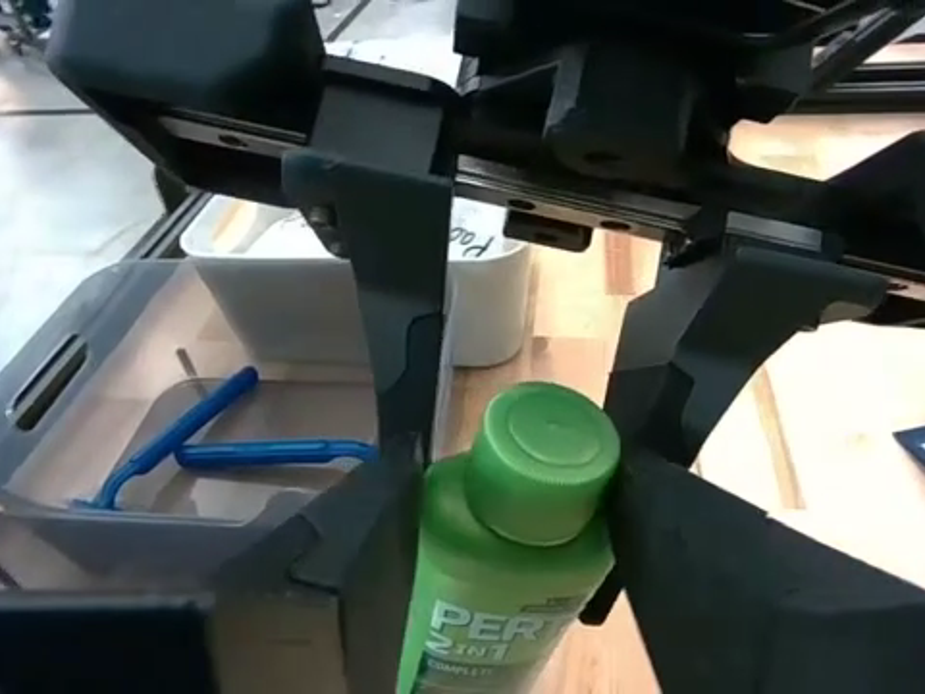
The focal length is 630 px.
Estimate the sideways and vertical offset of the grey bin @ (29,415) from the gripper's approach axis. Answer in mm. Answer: Move 208 millimetres left and 69 millimetres down.
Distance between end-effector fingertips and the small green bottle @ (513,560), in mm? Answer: About 17 millimetres straight-line.
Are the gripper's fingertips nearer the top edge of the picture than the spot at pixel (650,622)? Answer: Yes.
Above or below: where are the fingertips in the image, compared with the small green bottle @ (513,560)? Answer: The fingertips appear above the small green bottle @ (513,560) in the image.
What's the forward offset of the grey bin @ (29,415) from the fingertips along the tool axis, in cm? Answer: Looks like 16.2 centimetres.
